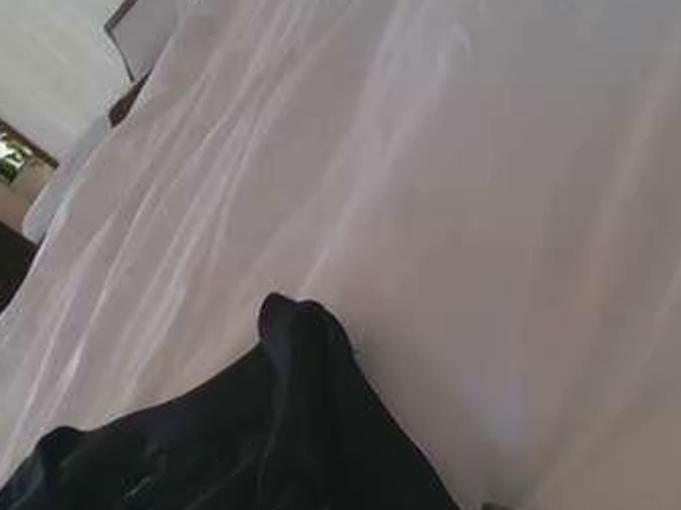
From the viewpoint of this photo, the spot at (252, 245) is 0.40 metres away.
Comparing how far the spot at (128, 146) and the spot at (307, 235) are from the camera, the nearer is the spot at (307, 235).
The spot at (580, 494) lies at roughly 0.17 metres from the camera.
